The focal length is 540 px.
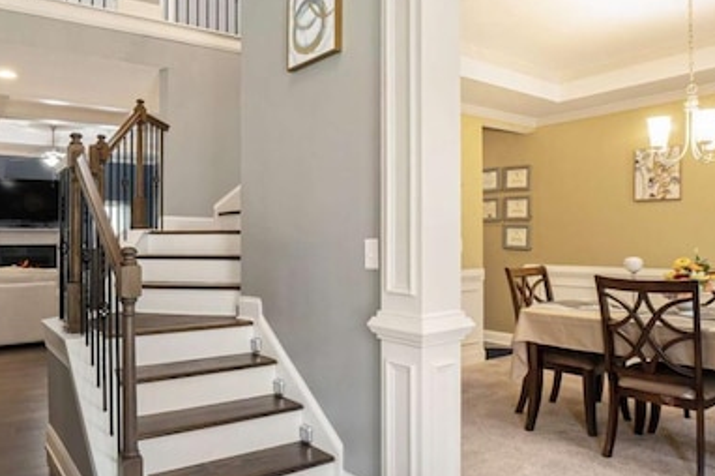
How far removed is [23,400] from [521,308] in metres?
3.80

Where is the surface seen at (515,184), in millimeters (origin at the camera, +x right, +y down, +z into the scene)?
(1839, -645, 6861)

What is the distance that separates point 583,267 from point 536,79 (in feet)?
6.80

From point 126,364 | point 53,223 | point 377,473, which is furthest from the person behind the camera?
point 53,223

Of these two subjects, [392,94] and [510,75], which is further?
[510,75]

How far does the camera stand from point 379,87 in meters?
2.38

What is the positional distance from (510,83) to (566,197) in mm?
1725

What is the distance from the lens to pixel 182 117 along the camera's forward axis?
4915 millimetres

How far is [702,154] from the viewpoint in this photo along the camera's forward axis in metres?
4.51

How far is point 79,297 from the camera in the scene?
2575 millimetres

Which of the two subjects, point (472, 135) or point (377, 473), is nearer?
point (377, 473)

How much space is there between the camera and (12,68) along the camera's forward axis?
4.46 meters

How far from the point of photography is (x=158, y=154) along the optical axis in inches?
188

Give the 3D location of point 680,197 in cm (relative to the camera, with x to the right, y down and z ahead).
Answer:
(299, -38, 564)

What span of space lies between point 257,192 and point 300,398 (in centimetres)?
116

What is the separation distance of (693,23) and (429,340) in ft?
12.7

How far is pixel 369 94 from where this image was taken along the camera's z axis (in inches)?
95.6

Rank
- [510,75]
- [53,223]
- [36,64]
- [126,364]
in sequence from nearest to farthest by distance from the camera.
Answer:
1. [126,364]
2. [36,64]
3. [510,75]
4. [53,223]

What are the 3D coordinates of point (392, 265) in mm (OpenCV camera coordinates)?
(127, 111, 2278)

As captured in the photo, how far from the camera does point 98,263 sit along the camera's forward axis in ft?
7.52

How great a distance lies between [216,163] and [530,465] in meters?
3.59

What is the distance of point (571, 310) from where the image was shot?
12.2 feet

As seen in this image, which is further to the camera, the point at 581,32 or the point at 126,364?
the point at 581,32
